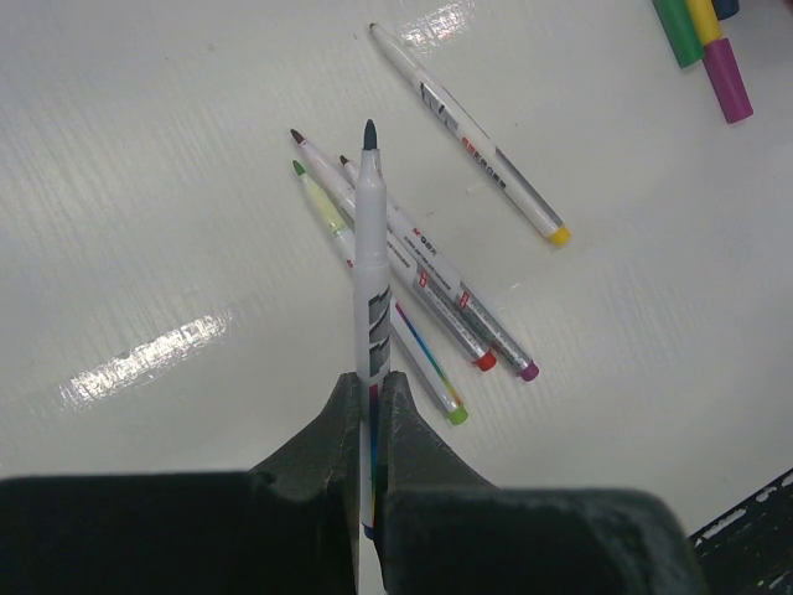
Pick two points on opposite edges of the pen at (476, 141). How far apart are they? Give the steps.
Physical size ≈ 12.9 cm
Endpoints: (371, 25), (565, 241)
Apparent size = √((565 - 371)² + (241 - 25)²) = 290 px
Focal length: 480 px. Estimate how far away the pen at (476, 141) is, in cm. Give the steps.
Distance = focal length × physical size / apparent size = 480 × 12.9 / 290 = 21.4 cm
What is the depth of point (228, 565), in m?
0.034
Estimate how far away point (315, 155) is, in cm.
20.1
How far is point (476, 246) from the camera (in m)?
0.222
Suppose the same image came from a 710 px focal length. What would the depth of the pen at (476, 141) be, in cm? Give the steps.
Distance = focal length × physical size / apparent size = 710 × 12.9 / 290 = 31.6 cm
